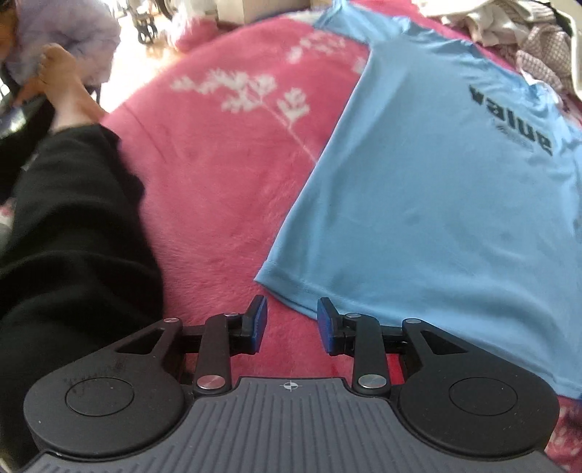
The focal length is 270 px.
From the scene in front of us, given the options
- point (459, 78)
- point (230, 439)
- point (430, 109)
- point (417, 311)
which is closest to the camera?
point (230, 439)

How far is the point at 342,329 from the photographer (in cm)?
10.4

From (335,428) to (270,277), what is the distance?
131 millimetres

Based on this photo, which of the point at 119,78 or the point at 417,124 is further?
the point at 119,78

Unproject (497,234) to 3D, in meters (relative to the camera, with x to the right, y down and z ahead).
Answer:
(0.171, -0.006, 0.180)

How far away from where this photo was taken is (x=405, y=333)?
0.292 feet

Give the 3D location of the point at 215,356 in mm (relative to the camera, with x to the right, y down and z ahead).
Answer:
(-23, 34, 74)

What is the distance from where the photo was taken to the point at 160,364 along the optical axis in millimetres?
65

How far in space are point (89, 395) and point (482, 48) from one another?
68.6cm

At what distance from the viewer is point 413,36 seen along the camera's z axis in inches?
12.14

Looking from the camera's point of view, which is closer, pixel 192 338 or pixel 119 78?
pixel 192 338

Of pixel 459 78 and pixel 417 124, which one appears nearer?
pixel 417 124

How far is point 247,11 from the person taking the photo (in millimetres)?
1070

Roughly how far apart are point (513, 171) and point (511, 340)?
0.551 ft

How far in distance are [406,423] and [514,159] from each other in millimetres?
299

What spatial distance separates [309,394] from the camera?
0.058 m

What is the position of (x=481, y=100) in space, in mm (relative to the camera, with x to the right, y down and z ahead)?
(244, -181, 252)

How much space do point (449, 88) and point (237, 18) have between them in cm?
143.3

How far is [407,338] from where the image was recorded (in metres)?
0.085

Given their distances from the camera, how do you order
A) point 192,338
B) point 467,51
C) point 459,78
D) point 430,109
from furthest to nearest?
point 467,51 > point 459,78 > point 430,109 > point 192,338

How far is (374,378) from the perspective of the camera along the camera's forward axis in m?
0.064

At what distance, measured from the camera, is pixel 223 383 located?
0.062 metres

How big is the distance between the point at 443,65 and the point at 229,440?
43.6cm
